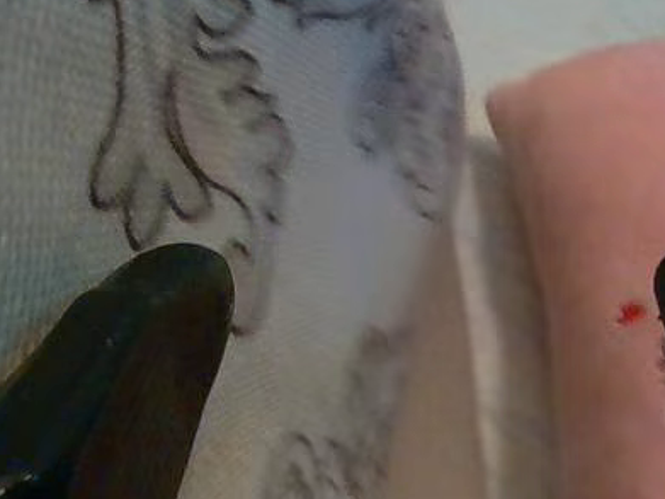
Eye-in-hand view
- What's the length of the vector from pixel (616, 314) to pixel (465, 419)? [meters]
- About 0.093 m
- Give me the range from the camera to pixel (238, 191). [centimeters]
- About 13.4 cm
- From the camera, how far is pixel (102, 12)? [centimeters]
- About 9.7 cm
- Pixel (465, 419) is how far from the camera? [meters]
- About 0.308 m
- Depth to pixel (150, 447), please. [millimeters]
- About 78 mm
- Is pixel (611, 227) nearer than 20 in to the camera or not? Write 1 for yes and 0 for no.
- 1
